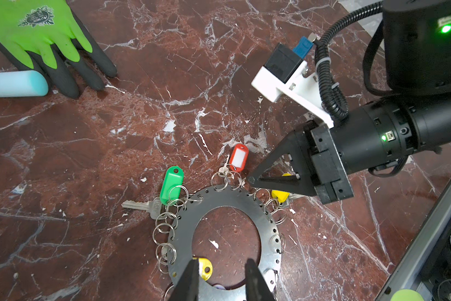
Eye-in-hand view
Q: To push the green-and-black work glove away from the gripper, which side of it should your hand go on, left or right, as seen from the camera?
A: right
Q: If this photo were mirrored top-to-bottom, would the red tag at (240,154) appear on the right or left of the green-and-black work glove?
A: right
